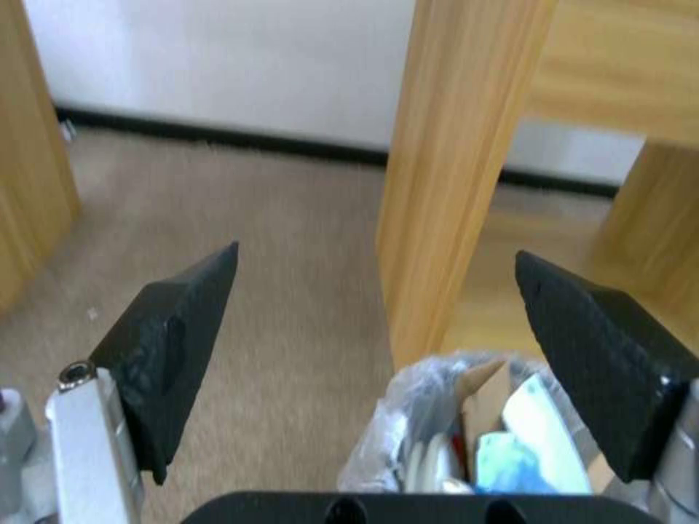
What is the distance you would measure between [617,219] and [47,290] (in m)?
1.248

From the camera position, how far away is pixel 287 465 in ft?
1.719

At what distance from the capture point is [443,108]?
1.587ft

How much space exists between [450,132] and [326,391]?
0.371 metres

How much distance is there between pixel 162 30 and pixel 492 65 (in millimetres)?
823

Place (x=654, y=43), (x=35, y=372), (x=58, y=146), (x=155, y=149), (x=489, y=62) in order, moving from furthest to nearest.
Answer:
(x=155, y=149)
(x=58, y=146)
(x=35, y=372)
(x=489, y=62)
(x=654, y=43)

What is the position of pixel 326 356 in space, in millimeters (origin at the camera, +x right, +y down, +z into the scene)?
(-40, 127, 657)

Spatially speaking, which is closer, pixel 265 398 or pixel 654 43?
pixel 654 43

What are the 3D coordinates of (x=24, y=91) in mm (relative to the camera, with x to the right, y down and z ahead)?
(-525, -212, 567)

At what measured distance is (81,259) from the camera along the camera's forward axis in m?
0.720

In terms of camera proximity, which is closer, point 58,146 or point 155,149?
point 58,146

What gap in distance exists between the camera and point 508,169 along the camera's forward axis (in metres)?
1.089

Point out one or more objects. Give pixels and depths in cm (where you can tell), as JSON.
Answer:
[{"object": "trash bin", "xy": [408, 408]}, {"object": "garbage", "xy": [520, 447], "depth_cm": 29.5}]

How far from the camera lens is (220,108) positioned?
0.943m

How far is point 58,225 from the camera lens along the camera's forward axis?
0.666 meters

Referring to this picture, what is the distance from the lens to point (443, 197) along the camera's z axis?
466mm

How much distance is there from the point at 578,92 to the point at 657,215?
0.652m

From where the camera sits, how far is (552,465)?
0.289 meters
